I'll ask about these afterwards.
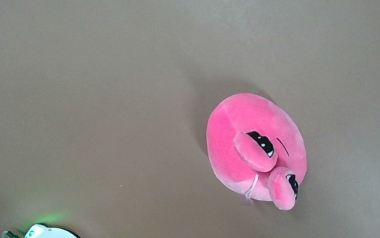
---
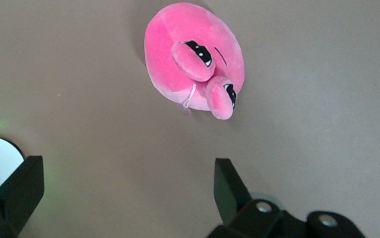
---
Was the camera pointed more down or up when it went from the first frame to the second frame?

down

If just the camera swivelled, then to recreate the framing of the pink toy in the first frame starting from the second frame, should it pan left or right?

left

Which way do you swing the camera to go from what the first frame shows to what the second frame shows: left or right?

right

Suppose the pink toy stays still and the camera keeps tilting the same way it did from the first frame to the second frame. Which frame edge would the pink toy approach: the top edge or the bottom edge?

the top edge

